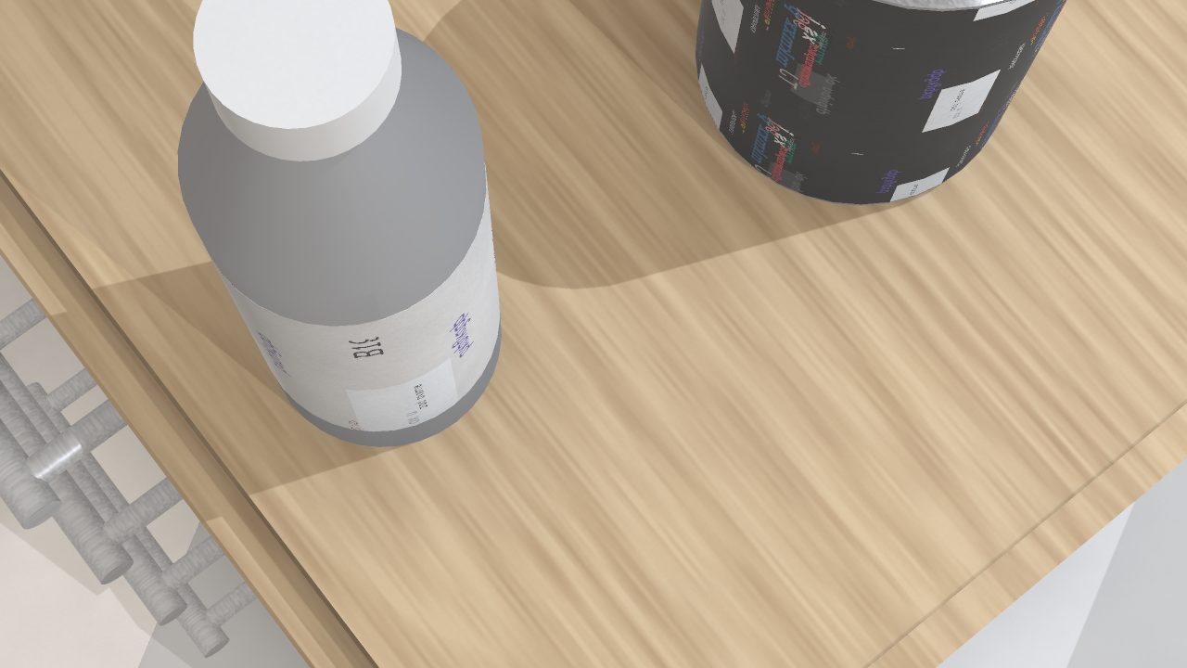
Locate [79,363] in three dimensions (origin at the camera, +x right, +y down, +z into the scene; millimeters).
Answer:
(-209, 12, 798)

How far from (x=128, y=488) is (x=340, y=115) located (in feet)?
1.72

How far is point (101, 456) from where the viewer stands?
0.79m

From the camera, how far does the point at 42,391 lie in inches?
29.26

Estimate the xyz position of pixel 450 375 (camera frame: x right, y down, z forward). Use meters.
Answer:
(-0.029, 0.008, 0.401)

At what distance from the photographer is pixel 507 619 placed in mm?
425

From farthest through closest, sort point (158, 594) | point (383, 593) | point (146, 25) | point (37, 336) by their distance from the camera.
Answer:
point (37, 336) > point (158, 594) > point (146, 25) > point (383, 593)

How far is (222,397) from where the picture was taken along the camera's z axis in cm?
43.8

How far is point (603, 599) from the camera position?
0.43 metres

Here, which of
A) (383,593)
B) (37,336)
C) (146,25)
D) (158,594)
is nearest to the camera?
(383,593)

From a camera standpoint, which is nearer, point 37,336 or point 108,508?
point 108,508

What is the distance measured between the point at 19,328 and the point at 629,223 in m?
0.29

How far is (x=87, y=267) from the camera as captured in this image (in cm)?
44.7

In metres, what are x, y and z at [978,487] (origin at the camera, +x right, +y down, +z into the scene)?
(0.086, 0.034, 0.435)

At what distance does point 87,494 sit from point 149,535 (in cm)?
8.7

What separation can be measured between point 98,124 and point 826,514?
19.0 cm

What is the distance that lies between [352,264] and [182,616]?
0.42m

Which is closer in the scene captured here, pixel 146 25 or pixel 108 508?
pixel 146 25

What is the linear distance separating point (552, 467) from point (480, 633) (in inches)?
1.57

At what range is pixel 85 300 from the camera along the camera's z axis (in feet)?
1.50

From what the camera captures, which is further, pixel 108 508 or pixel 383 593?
pixel 108 508

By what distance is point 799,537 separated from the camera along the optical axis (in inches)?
16.99

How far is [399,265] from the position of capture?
12.96 inches
